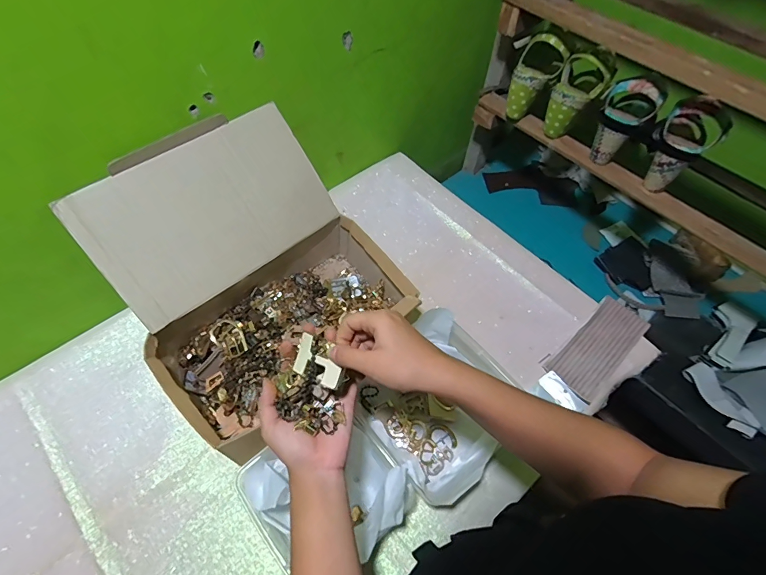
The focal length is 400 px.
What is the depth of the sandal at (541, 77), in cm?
74.7
